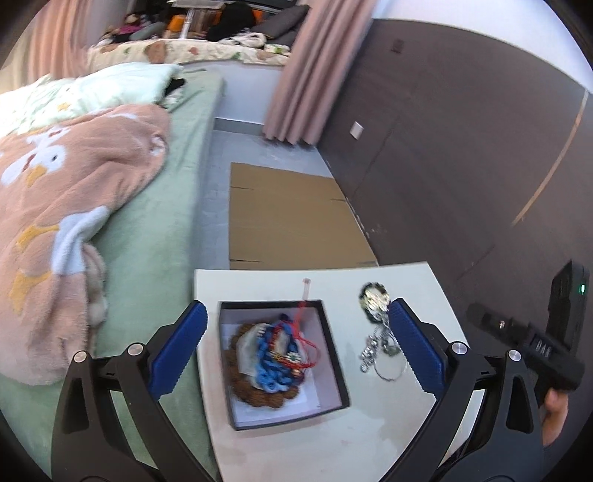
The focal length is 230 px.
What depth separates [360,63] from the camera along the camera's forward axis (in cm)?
118.7

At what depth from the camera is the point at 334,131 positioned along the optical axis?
1516 millimetres

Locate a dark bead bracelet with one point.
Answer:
(378, 334)

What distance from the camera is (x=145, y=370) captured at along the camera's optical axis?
56mm

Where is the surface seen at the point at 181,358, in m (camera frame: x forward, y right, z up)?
(0.074, -0.047, -0.048)

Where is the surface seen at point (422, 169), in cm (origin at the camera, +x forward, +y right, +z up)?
(84.4, 53.9, 29.2)

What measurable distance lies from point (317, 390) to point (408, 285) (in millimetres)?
259

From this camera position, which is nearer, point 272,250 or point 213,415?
point 213,415

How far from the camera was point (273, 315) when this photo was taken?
0.231 m

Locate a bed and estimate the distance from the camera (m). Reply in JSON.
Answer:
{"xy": [156, 237], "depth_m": 0.282}

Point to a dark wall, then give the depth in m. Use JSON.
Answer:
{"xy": [463, 148], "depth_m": 0.645}

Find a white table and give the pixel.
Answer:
(371, 438)

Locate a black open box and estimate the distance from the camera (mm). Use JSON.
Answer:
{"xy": [335, 371], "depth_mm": 191}

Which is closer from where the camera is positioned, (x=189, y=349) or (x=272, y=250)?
(x=189, y=349)

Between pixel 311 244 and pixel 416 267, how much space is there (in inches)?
24.95

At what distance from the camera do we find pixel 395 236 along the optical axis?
3.259ft

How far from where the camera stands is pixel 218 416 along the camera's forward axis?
16.4 centimetres

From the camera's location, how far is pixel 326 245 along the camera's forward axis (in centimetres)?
105.6

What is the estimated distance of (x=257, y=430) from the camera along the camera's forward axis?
0.546 feet

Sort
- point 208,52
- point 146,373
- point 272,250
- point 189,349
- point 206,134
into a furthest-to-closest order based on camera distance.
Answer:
point 208,52 > point 272,250 > point 206,134 > point 189,349 > point 146,373

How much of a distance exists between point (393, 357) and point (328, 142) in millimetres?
1597

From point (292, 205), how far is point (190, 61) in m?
1.213
